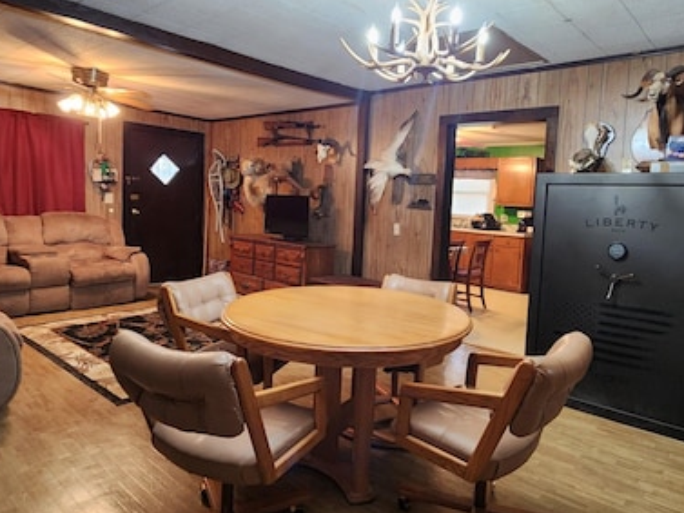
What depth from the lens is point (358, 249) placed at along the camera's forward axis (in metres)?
5.05

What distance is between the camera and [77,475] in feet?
7.38

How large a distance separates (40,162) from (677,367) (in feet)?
20.0

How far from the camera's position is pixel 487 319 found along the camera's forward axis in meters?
5.12

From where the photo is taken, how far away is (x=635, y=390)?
2.71 m

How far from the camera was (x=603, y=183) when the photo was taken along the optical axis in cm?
273

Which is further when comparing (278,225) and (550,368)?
(278,225)

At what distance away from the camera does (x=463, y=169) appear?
321 inches

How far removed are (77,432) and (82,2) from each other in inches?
93.9

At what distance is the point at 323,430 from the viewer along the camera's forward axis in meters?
1.79

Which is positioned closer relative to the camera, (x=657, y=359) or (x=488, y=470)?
(x=488, y=470)

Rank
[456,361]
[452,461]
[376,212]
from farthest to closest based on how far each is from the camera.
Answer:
[376,212] → [456,361] → [452,461]

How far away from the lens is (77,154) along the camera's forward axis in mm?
5730

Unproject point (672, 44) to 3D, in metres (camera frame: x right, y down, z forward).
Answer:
(2.10, -1.35, 2.88)

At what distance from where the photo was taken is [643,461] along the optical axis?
238 cm

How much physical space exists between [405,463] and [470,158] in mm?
6588

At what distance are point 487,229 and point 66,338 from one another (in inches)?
211

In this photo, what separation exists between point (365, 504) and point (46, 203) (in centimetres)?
511

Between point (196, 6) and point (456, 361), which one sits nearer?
point (196, 6)

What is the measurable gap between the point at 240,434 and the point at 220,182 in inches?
221

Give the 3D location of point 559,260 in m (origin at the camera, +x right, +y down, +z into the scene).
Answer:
(1.37, 0.02, 2.95)

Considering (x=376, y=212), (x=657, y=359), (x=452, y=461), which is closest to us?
(x=452, y=461)

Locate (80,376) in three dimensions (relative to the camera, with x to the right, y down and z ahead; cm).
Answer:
(-168, 77, 334)
